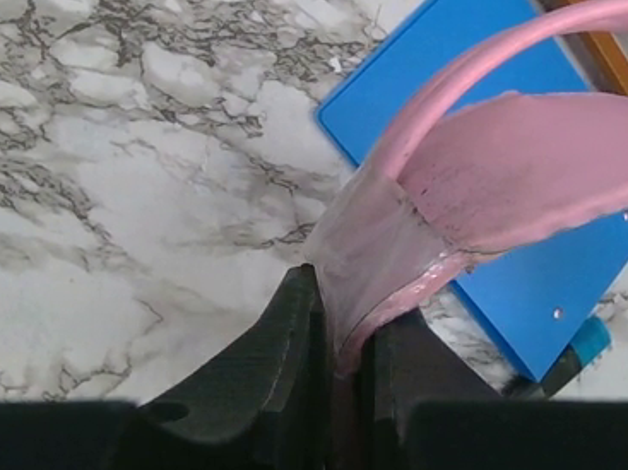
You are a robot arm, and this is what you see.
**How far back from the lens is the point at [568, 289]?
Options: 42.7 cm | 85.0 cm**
42.7 cm

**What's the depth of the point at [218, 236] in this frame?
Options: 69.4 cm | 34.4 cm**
34.4 cm

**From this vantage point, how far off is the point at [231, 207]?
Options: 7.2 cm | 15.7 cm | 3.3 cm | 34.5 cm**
34.5 cm

